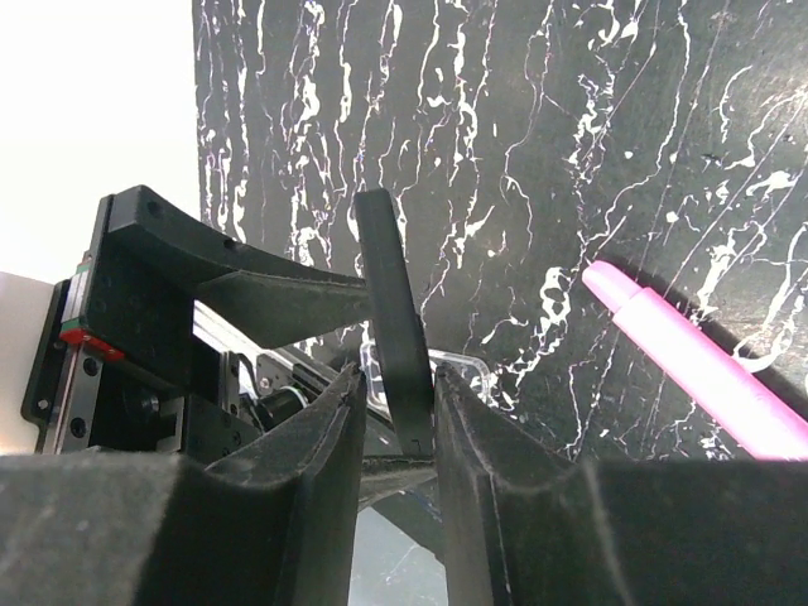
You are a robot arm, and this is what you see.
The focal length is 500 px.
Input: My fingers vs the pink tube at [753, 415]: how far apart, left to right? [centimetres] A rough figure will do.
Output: Right by 20 centimetres
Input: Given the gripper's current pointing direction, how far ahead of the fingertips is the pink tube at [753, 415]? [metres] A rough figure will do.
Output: 0.05 metres
